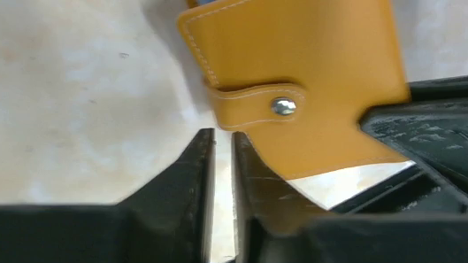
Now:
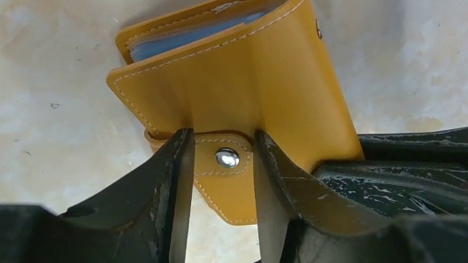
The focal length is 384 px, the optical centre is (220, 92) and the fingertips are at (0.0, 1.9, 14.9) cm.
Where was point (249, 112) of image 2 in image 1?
[307, 58]
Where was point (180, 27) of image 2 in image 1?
out of view
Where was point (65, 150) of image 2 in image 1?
[128, 102]
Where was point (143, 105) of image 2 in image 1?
[208, 50]
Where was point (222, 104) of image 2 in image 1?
[283, 49]
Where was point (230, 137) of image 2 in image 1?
[286, 87]
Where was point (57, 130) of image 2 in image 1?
[122, 81]
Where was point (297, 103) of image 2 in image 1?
[356, 46]
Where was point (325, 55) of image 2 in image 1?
out of view
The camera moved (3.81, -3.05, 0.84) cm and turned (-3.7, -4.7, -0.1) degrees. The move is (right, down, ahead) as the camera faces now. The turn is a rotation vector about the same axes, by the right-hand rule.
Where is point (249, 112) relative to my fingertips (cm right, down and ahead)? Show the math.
Match in image 1: (307, 58)
Lens distortion: small
Corrected for the turn = (307, 58) rotated by (3.7, 4.7, 0.1) degrees = (342, 32)
Disparity in x = 342 − 249 = 93 px
Pixels from centre = 342 − 220 = 122 px
Depth = (focal length × move right − pixels from centre × move ahead) ÷ disparity = (384 × 3.81 − 122 × 0.84) ÷ 93 = (1463.04 − 102.48) ÷ 93 = 1360.56 ÷ 93 = 14.6 cm
Right of the camera = (x − centre x) × depth ÷ focal length = (249 − 220) × 14.6 ÷ 384 = 1.1 cm
Down from the camera = (y − centre y) × depth ÷ focal length = (112 − 92) × 14.6 ÷ 384 = 0.8 cm
Offset = (right, down, depth) − fingertips = (1.1, 0.8, 14.6) − (0.0, 1.9, 14.9) = (1.1, -1.1, -0.3) cm
Between the fingers? maybe
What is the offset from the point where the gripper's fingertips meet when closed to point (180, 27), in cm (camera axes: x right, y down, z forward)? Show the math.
Match in image 1: out of view, so can't triangulate
Estimated depth ≈ 14.1 cm
Right of the camera = (x − centre x) × depth ÷ focal length = (180 − 220) × 14.1 ÷ 384 = -1.5 cm
Down from the camera = (y − centre y) × depth ÷ focal length = (27 − 92) × 14.1 ÷ 384 = -2.4 cm
Offset = (right, down, depth) − fingertips = (-1.5, -2.4, 14.1) − (0.0, 1.9, 14.9) = (-1.5, -4.3, -0.8) cm
Between the fingers? no
